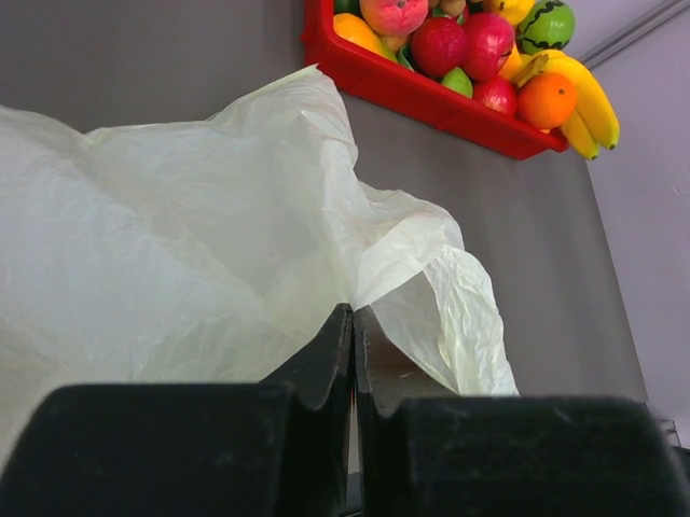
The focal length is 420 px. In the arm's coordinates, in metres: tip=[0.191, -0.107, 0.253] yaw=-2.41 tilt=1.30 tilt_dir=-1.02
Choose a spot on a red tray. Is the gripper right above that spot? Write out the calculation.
Red tray: pixel (362, 74)
Where the gripper would land: (194, 372)
Error right in the picture ≈ 0.129 m
Error up in the picture ≈ 0.336 m
Picture right, in the arm's axes = (cos(yaw), sin(yaw)) = (cos(-2.41), sin(-2.41)) = (-0.744, -0.668)
Picture up, in the arm's axes = (-sin(yaw), cos(yaw)) = (0.668, -0.744)
Move = error right * picture right + error up * picture up = 0.129 * (-0.744, -0.668) + 0.336 * (0.668, -0.744) = (0.128, -0.336) m
Target = tip + move = (0.191, -0.107) + (0.128, -0.336) = (0.319, -0.443) m
Length of the move = sqrt(0.128^2 + (-0.336)^2) = 0.360 m
Lined up (within 0.02 m)? 0.360 >= 0.02, so no
